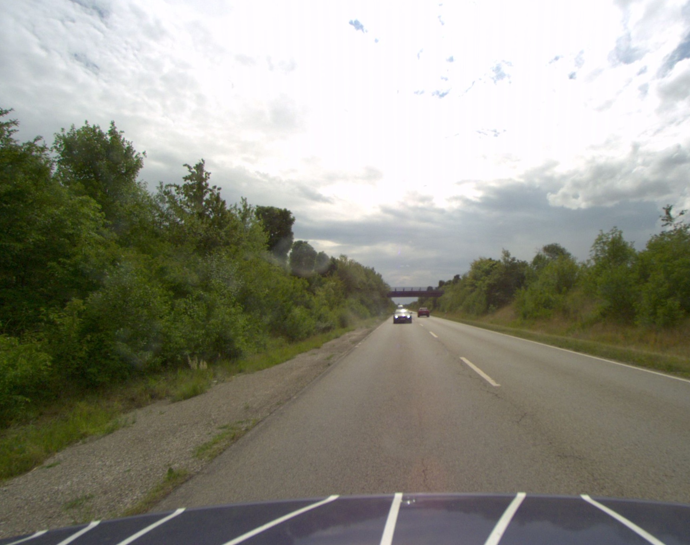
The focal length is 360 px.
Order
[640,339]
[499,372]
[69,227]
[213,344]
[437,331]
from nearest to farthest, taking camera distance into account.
[499,372] < [69,227] < [213,344] < [640,339] < [437,331]

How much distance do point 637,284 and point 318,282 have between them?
3006cm

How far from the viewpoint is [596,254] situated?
20811mm

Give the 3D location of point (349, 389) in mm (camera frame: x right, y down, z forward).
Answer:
(143, 2445, 7421)

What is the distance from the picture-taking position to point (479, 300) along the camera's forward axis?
44.8 meters

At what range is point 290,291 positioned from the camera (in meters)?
19.5

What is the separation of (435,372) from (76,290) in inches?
324

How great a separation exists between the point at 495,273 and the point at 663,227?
27.1 meters

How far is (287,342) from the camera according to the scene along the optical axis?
18339mm

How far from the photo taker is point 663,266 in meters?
13.4

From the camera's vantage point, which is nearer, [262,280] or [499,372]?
[499,372]

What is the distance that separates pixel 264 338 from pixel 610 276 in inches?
644

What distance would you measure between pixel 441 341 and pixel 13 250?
13878mm

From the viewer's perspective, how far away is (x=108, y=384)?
779 cm

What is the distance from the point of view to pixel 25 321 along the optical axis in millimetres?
8186

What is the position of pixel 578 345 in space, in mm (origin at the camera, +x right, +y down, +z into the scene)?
(9252, 2824, 12912)

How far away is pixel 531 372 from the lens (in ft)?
26.2

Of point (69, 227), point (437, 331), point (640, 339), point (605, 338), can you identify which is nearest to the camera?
point (69, 227)

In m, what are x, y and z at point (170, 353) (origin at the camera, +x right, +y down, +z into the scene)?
(-4.37, 2.12, 9.94)

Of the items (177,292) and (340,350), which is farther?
(340,350)

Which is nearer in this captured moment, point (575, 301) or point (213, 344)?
point (213, 344)

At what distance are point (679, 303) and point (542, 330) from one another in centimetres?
873

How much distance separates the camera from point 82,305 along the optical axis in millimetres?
9012
